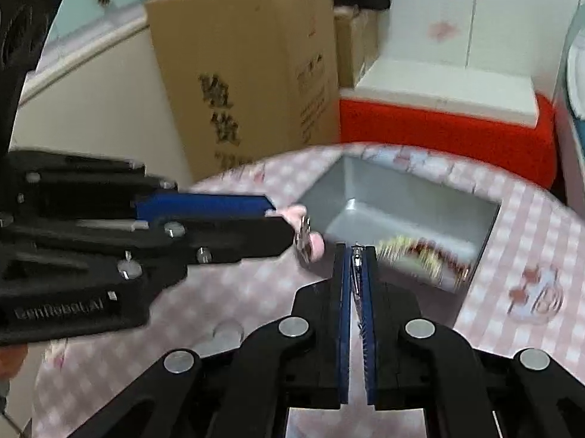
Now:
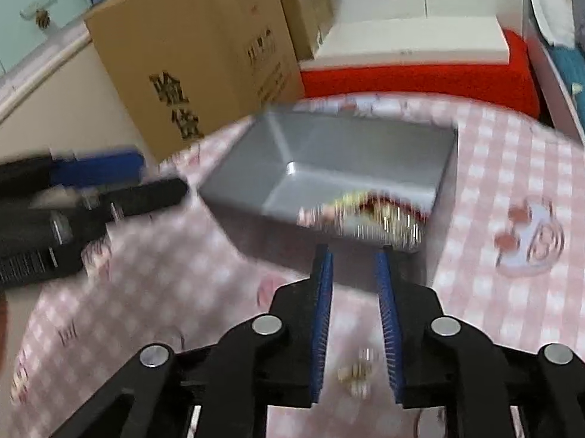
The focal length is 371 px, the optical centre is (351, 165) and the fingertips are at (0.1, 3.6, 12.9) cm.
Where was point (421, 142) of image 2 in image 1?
[470, 207]
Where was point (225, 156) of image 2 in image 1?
[308, 189]
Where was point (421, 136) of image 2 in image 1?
[471, 202]
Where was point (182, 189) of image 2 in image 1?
[287, 233]
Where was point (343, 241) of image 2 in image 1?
[387, 271]
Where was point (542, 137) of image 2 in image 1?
[559, 215]
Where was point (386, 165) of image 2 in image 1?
[433, 218]
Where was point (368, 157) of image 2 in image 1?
[420, 208]
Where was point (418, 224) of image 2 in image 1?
[453, 271]
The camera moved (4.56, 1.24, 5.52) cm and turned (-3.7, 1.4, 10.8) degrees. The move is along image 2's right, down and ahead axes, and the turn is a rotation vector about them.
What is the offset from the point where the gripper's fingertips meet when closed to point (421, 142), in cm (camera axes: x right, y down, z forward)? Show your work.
Match in image 1: (470, 207)
Lens distortion: too large to triangulate
Depth by eye ≈ 23.7 cm
Right of the camera = (x - centre x) · depth / focal length = (421 - 351) · 23.7 / 371 = 4.5 cm
Down from the camera = (y - centre y) · depth / focal length = (142 - 165) · 23.7 / 371 = -1.5 cm
From the fingertips = (right, down, depth) - fingertips = (4.5, -1.5, 23.7) - (0.1, 3.6, 12.9) = (4.4, -5.1, 10.8) cm
Between the fingers? no
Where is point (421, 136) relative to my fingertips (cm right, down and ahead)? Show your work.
Match in image 1: (471, 202)
Lens distortion: too large to triangulate
Depth by eye ≈ 23.4 cm
Right of the camera = (x - centre x) · depth / focal length = (421 - 351) · 23.4 / 371 = 4.4 cm
Down from the camera = (y - centre y) · depth / focal length = (136 - 165) · 23.4 / 371 = -1.8 cm
From the fingertips = (right, down, depth) - fingertips = (4.4, -1.8, 23.4) - (0.1, 3.6, 12.9) = (4.3, -5.4, 10.5) cm
Between the fingers? no
